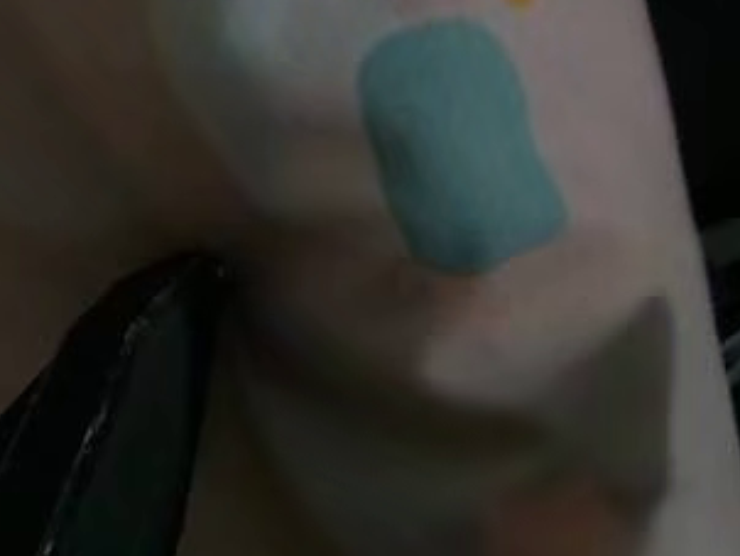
real distance the surface at (356, 248) to the surface at (689, 263):
4.6 centimeters
the surface at (55, 280) ↔ the surface at (23, 295) distance:
0.4 centimeters
dist the surface at (425, 167) to the surface at (390, 366):
2.1 centimeters
